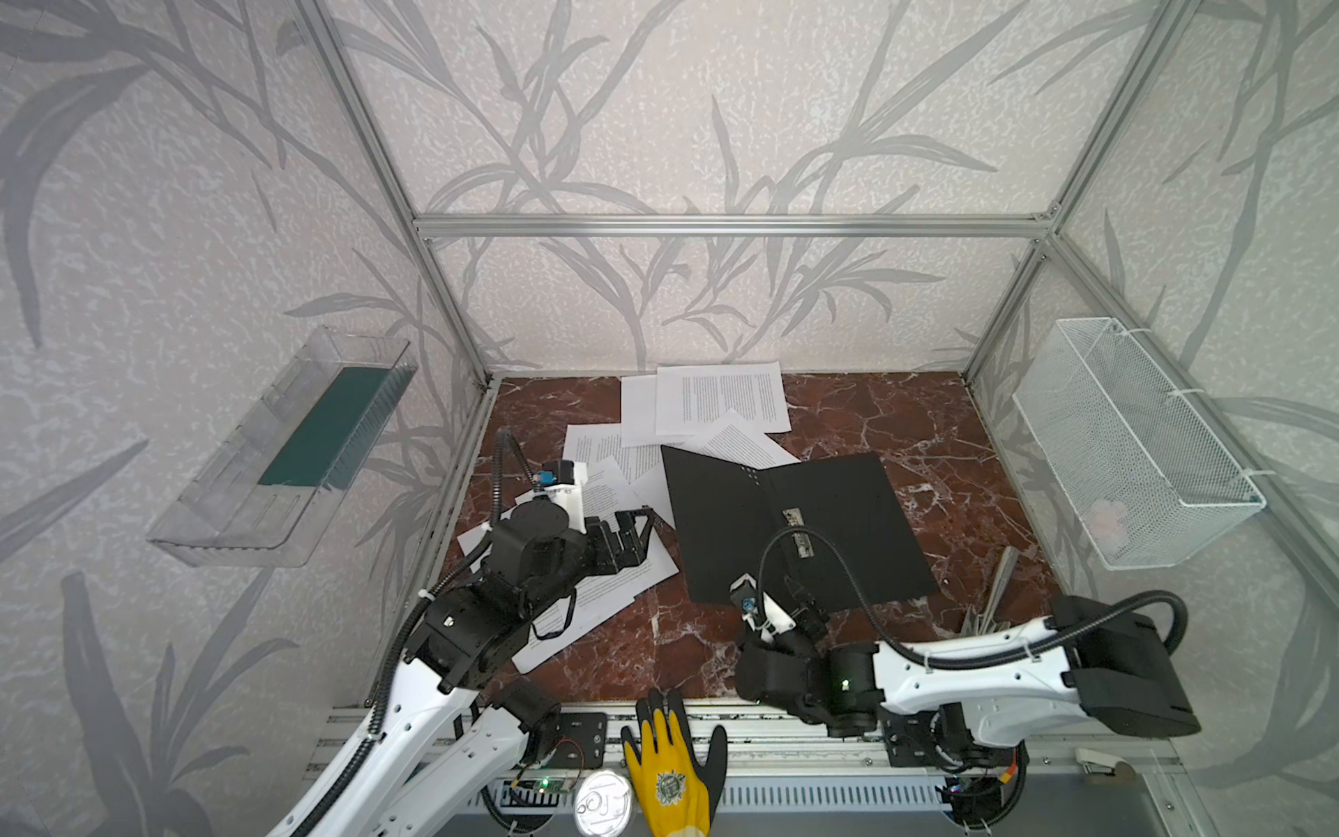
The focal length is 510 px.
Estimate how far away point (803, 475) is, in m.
1.06
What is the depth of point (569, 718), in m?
0.78
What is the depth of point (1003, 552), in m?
0.93
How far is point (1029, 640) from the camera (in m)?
0.46
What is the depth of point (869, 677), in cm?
54.5
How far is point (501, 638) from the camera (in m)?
0.47
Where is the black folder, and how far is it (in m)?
(834, 524), 0.996 m
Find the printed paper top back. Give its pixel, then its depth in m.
(690, 398), 1.191 m
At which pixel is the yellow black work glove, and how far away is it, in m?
(661, 734), 0.738 m
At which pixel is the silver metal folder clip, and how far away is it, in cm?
(792, 515), 99.5 cm
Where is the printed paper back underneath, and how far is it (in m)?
(639, 395), 1.189 m
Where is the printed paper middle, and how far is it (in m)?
(585, 445), 1.105 m
